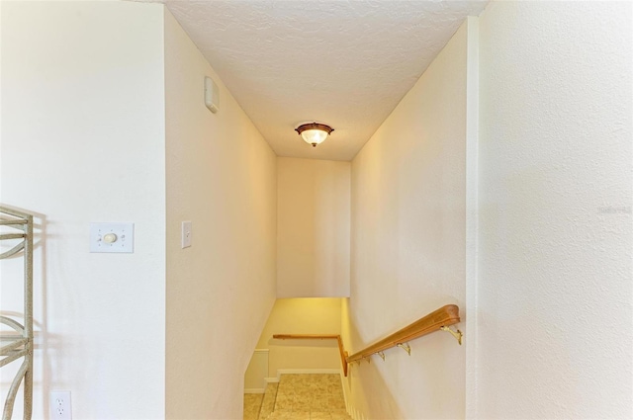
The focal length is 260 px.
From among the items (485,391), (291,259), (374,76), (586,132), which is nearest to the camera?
(586,132)

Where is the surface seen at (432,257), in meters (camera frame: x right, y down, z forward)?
(0.54, 0.22, 1.21)

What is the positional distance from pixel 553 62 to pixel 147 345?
149 cm

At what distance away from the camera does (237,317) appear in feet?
5.76

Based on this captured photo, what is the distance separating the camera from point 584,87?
58 centimetres

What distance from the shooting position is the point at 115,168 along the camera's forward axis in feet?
3.01

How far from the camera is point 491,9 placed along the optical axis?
2.85 ft

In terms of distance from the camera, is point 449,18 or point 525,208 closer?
point 525,208

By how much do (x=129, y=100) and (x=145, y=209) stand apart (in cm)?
39

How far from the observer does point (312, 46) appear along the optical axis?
111 centimetres

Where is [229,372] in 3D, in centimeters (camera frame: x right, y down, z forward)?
(-53, 99, 159)

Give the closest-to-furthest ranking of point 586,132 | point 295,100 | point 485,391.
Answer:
point 586,132, point 485,391, point 295,100

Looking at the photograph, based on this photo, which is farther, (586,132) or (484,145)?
(484,145)

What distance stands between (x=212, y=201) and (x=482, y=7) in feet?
4.43

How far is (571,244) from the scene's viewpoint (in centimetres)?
61

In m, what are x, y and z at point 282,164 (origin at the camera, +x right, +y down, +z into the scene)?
(-0.46, -0.62, 3.51)

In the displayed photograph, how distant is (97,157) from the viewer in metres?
0.92

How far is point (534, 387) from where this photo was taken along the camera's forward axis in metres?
0.70

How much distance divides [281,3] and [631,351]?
4.19 feet

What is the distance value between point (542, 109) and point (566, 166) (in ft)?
0.57

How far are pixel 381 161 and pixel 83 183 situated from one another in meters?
1.82

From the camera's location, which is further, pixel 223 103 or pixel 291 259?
pixel 291 259

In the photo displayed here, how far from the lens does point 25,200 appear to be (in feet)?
2.97
